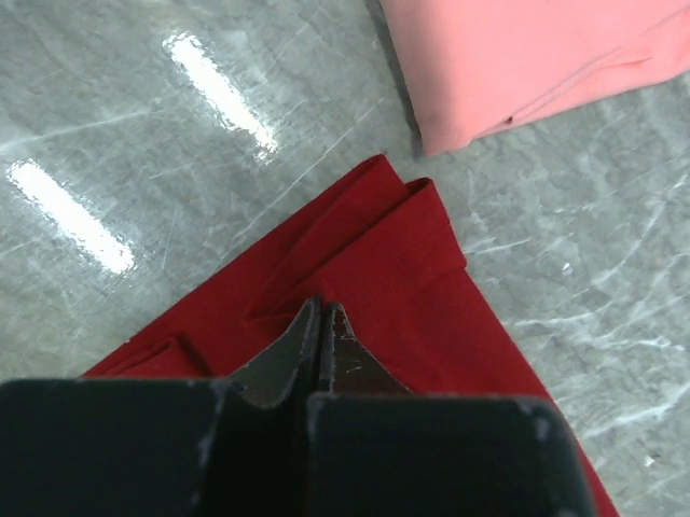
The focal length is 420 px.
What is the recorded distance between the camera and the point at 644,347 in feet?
0.88

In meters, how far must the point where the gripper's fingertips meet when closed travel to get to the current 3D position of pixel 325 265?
0.04

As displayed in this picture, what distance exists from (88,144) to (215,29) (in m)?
0.07

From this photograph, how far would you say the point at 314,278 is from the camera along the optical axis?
18.6cm

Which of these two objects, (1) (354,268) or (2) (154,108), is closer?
(2) (154,108)

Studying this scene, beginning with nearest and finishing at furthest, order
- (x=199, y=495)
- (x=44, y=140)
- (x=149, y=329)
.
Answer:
1. (x=199, y=495)
2. (x=44, y=140)
3. (x=149, y=329)

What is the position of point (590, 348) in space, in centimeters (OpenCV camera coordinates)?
(15.1, 5.3, 25.6)

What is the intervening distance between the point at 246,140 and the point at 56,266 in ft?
0.30

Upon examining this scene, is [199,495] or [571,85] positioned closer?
[199,495]

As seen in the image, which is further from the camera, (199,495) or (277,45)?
(277,45)

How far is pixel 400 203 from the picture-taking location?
0.19 metres

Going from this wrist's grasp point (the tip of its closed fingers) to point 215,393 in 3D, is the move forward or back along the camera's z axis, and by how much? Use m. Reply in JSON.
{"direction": "back", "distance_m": 0.114}

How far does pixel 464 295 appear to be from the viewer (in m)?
0.21

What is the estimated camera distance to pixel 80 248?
16.7 cm

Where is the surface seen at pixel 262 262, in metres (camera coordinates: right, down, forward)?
(-0.035, 0.000, 0.185)

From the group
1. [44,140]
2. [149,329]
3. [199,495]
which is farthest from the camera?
[149,329]

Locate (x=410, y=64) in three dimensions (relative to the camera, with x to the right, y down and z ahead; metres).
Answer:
(0.027, -0.080, 0.170)

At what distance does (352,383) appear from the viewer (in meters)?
0.08

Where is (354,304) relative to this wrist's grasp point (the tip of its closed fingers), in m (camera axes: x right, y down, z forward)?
(0.011, 0.002, 0.044)

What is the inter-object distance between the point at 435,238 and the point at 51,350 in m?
0.17

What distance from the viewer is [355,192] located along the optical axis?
0.19m

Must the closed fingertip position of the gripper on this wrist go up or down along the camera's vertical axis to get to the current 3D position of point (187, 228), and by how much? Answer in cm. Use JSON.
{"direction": "up", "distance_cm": 3.1}

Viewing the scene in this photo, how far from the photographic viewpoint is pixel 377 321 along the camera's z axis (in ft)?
0.66

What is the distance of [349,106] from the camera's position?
0.601 feet

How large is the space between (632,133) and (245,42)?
0.21 m

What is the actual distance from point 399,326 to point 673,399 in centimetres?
22.7

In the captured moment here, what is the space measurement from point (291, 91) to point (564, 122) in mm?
140
